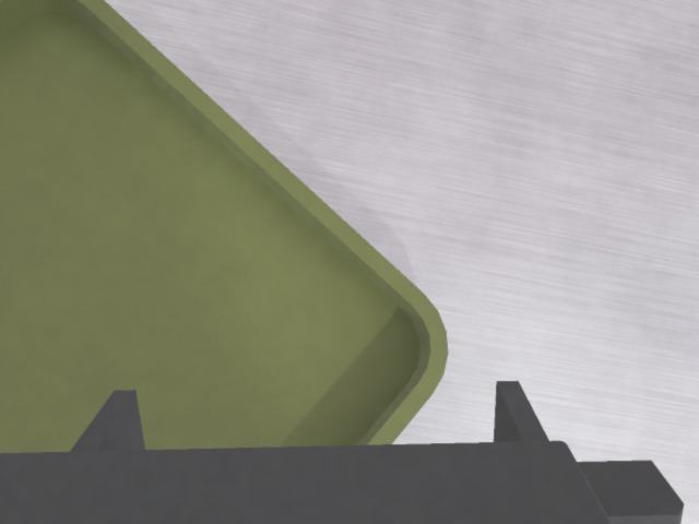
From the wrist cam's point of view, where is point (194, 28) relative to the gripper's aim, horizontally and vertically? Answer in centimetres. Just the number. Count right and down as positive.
(-6.0, -8.6)
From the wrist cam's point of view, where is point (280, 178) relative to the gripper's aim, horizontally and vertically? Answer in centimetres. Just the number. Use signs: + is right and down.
(-2.1, -3.0)
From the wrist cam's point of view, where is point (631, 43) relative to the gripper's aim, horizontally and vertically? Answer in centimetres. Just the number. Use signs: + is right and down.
(+14.3, -8.2)
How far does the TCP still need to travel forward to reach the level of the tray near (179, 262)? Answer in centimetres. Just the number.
11.0
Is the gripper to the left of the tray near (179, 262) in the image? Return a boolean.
False
